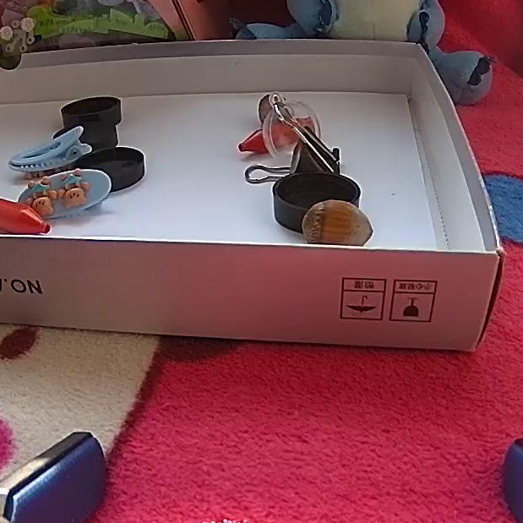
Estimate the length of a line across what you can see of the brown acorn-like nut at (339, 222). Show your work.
Actual size ≈ 2.3 cm
Edges: (303, 221), (370, 224)
Size in pixels = √((370 - 303)² + (224 - 221)²) = 67 px
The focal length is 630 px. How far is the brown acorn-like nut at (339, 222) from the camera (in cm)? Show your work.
Distance from the camera = focal length · actual size / size in pixels = 630 · 2.3 / 67 = 21.6 cm
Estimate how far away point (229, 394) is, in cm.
16.8
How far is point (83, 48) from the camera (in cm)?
34.7
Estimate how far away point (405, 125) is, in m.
0.312
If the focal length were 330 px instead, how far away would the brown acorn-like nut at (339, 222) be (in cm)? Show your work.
Distance from the camera = focal length · actual size / size in pixels = 330 · 2.3 / 67 = 11.3 cm
